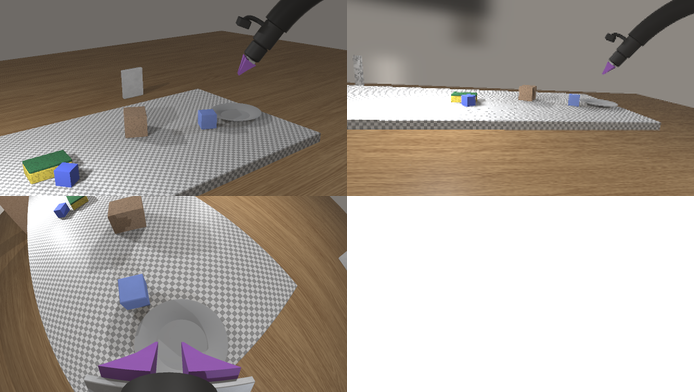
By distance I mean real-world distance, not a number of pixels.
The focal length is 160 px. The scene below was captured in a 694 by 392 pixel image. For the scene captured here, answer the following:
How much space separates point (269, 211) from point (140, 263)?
1685mm

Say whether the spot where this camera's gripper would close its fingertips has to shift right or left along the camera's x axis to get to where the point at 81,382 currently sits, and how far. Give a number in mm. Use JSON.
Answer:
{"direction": "left", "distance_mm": 182}

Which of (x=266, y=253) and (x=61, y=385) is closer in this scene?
(x=266, y=253)

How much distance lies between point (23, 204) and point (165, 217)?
1869 millimetres

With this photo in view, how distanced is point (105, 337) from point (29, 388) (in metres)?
1.321

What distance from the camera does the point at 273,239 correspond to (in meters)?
1.152

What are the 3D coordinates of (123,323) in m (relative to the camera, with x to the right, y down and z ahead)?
(-0.097, 0.057, 0.285)

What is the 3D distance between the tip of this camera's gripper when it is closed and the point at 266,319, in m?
0.247

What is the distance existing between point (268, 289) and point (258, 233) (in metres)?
1.145

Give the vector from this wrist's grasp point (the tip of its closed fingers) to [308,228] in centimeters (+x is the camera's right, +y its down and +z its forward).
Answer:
(160.4, -81.9, 111.4)

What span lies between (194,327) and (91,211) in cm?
46.3

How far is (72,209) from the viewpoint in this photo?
42.3cm

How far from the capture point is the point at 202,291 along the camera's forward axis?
0.306 m

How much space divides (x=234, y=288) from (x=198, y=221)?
202mm

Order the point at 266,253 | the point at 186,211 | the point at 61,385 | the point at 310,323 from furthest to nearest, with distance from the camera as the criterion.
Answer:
the point at 310,323, the point at 61,385, the point at 186,211, the point at 266,253

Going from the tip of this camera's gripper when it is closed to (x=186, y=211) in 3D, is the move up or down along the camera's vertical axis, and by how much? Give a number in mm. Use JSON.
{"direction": "up", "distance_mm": 274}

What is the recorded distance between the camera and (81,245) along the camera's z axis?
35.7 cm

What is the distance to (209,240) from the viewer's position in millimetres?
351

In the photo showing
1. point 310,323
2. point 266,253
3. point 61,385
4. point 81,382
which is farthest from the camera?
point 310,323

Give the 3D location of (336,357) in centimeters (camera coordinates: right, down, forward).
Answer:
(144.2, 56.4, 75.4)

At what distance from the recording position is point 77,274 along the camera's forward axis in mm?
326

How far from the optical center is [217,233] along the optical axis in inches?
14.16

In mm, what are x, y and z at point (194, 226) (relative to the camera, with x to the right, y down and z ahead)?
(52, -170, 368)

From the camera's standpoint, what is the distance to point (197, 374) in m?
0.078

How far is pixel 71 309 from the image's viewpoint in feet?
0.969

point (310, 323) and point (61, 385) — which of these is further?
point (310, 323)
